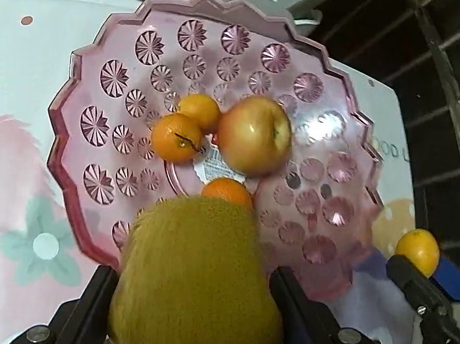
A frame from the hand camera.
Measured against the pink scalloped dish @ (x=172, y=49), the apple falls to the right in the image.
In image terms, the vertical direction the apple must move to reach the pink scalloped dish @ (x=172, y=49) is up.
